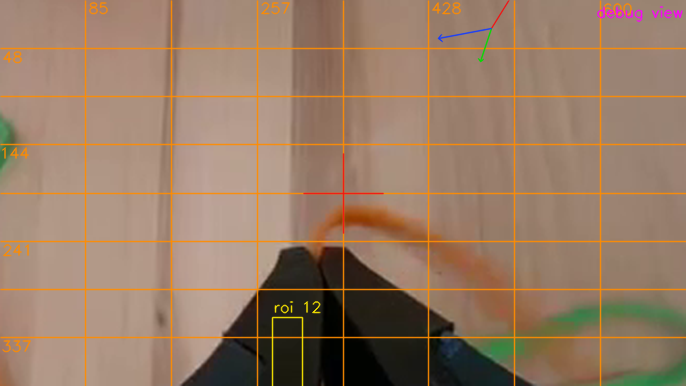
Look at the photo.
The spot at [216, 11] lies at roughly 241 millimetres from the camera.
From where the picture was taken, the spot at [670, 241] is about 222 millimetres away.
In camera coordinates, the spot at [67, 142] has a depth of 238 millimetres.
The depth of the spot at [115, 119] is 238 millimetres.
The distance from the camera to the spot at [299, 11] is 239 millimetres.
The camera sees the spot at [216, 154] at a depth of 234 millimetres.
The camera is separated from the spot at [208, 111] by 236 millimetres.
